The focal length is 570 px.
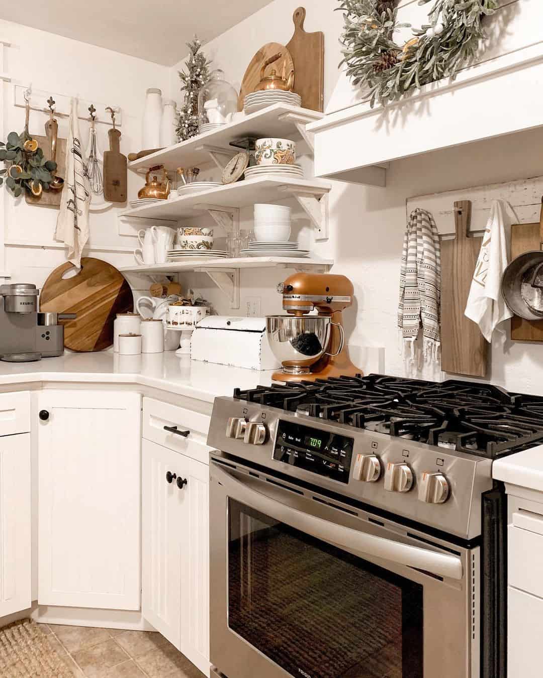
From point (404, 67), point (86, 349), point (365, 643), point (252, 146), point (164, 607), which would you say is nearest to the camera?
point (365, 643)

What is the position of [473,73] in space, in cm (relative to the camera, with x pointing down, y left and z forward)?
(-57, -44, 122)

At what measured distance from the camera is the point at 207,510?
167 cm

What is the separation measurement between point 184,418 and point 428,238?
3.01 feet

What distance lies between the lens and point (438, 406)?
1275 mm

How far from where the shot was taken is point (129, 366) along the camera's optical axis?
2.20 metres

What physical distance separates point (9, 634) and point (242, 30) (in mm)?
2639

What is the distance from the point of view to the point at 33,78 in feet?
8.80

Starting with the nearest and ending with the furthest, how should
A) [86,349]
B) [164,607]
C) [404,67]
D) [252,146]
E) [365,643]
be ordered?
[365,643] < [404,67] < [164,607] < [252,146] < [86,349]

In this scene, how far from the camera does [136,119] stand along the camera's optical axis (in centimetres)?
301

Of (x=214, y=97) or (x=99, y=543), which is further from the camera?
(x=214, y=97)

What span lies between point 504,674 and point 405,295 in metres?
1.03

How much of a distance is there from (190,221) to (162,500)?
1575 mm

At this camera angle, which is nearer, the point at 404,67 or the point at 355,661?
the point at 355,661

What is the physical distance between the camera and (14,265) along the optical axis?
8.74ft

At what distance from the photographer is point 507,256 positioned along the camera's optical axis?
1495 millimetres

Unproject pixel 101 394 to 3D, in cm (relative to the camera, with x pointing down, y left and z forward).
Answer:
(20, 61, 202)

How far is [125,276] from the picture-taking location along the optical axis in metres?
2.96

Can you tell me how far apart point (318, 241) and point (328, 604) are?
1336mm

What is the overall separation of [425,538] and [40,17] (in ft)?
8.99

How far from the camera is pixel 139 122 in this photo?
3023mm

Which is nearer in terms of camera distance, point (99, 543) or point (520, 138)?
point (520, 138)

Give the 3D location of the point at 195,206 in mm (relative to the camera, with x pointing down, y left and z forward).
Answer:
(-581, 332, 2488)
